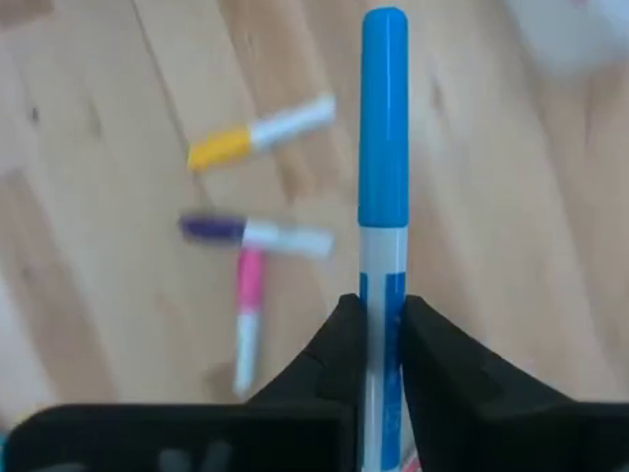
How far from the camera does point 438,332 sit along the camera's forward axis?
8.2 cm

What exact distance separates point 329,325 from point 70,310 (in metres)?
0.236

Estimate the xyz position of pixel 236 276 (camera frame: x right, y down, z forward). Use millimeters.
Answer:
(-45, 24, 262)

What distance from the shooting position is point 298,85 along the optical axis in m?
0.252

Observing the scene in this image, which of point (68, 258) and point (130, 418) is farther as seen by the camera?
point (68, 258)

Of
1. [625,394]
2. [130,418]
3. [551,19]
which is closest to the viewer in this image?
[130,418]

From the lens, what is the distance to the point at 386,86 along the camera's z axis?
8.9cm

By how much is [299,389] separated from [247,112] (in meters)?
0.216

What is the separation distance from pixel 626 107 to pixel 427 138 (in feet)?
0.386

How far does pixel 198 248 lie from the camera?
262mm

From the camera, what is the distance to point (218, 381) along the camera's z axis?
26.8cm

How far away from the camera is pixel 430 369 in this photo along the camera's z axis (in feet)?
0.241

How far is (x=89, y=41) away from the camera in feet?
0.837

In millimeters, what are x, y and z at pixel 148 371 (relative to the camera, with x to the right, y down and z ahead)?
(-100, 82, 270)

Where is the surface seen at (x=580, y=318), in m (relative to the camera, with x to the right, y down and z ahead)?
(0.161, 0.050, 0.256)

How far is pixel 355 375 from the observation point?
0.066 m

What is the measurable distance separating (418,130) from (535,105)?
6.9 cm

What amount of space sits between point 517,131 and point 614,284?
0.109m

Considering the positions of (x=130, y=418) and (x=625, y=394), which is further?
(x=625, y=394)

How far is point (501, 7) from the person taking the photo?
0.239m

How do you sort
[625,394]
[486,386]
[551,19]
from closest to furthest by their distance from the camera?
[486,386]
[551,19]
[625,394]

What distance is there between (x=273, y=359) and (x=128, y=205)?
0.407 feet

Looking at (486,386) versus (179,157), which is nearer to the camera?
(486,386)
